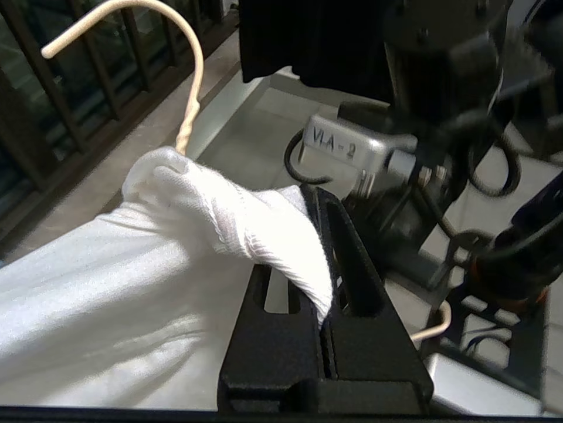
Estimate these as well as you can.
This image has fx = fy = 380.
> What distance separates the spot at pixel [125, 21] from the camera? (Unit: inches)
Close to 34.6 in.
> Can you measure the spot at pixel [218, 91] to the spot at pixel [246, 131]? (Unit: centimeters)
Roughly 21.9 cm.
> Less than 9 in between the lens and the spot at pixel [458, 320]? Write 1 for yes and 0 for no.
0
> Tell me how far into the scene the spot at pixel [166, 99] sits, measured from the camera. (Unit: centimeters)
The camera is 107.9 cm from the spot at pixel [166, 99].
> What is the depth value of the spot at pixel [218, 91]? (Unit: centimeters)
Close to 120.4 cm.
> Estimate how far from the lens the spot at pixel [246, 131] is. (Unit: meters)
1.391 m or so.
